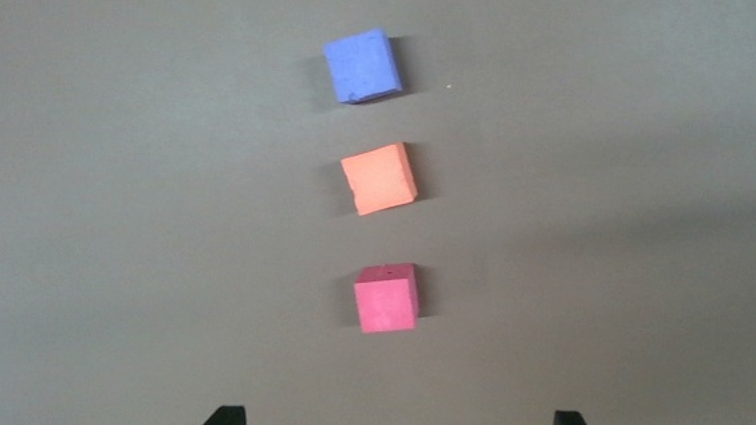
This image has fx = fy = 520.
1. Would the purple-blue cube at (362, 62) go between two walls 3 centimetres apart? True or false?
False
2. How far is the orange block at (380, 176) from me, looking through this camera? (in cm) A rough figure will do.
Maybe 55 centimetres.
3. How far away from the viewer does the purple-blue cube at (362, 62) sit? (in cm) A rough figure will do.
Depth: 52 centimetres.
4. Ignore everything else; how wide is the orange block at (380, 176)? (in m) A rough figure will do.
Around 0.07 metres across.
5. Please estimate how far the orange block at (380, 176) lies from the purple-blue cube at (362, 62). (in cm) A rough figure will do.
It's about 12 centimetres.
